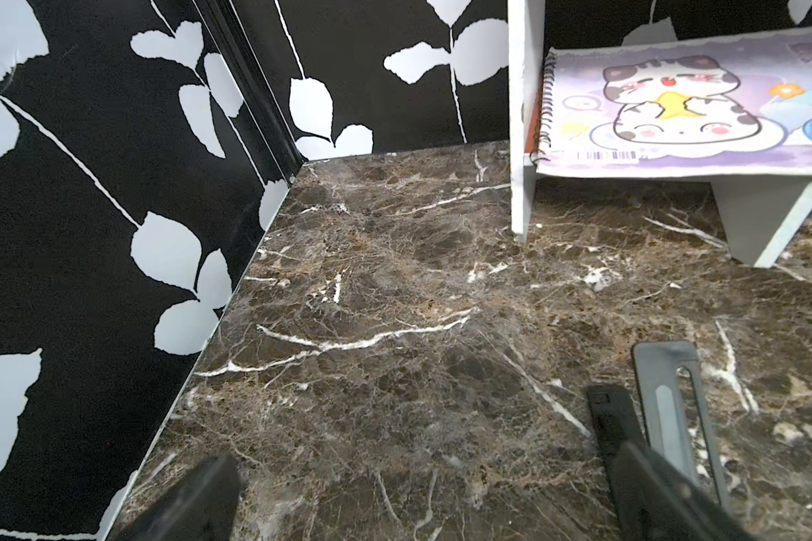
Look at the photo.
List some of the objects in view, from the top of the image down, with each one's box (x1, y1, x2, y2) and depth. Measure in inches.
1. gray slotted plastic piece: [633, 341, 729, 511], 11.4 in
2. black plastic strip: [587, 384, 644, 465], 10.8 in

